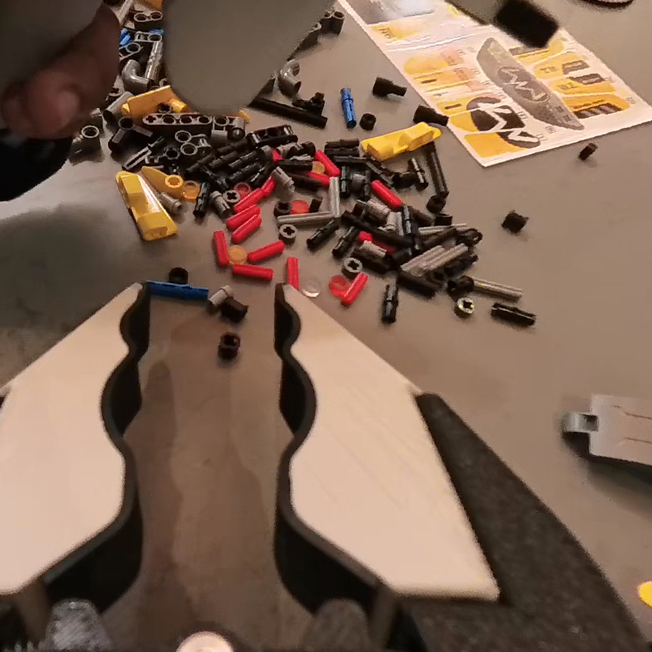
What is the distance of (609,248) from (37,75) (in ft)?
0.808

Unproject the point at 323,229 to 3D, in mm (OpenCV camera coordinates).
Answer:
(-5, -40, 218)

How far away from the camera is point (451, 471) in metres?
0.085

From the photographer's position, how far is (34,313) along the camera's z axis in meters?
0.166

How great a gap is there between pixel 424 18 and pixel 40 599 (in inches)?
14.19

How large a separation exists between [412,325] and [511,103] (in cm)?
16.3

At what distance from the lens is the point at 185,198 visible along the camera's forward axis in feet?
0.698

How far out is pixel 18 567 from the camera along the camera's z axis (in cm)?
5.7

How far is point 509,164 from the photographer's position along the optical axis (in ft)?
0.919

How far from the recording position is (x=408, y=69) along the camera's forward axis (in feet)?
0.984

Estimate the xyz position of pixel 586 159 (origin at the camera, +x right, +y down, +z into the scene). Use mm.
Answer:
(125, -83, 297)

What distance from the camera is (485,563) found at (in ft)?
0.234

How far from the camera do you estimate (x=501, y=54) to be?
32.9 cm

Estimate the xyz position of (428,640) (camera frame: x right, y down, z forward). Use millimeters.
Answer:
(11, 36, 61)

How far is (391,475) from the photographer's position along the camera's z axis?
0.268 ft
